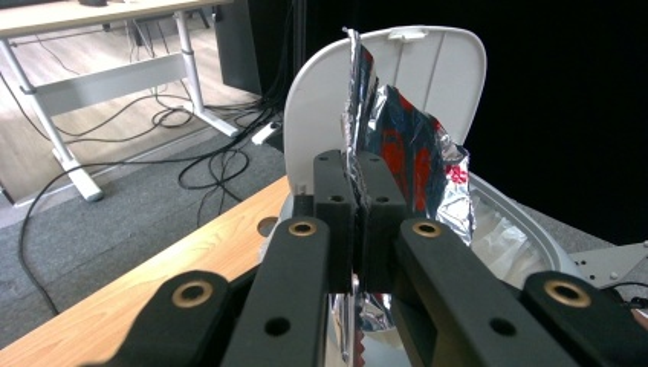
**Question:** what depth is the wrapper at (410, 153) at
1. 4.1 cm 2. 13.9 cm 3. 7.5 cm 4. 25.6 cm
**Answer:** 2.

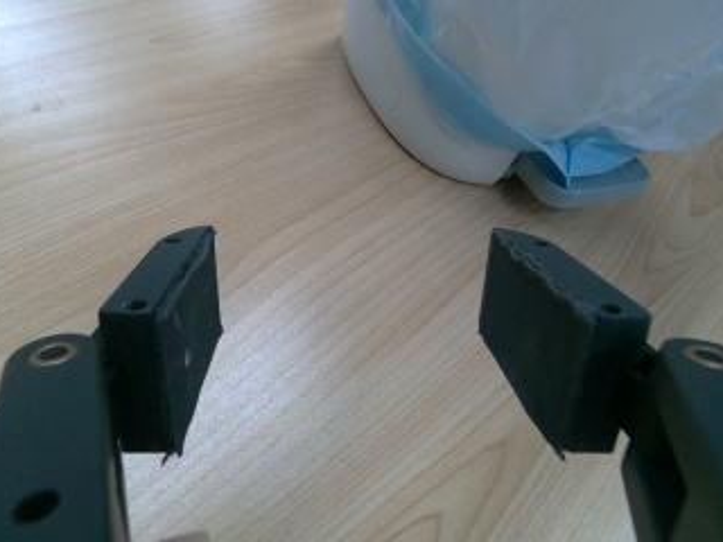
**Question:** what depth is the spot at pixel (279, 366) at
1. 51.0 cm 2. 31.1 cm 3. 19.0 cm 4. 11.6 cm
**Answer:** 3.

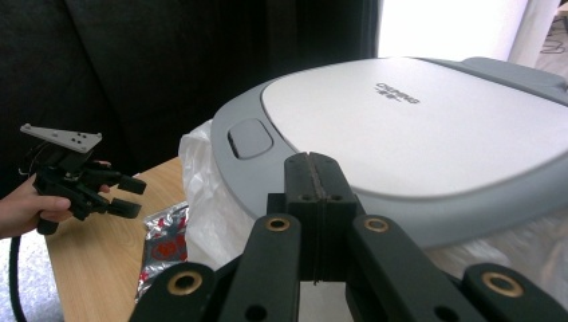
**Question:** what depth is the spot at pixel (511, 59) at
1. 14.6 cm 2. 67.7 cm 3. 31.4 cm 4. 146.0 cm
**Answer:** 4.

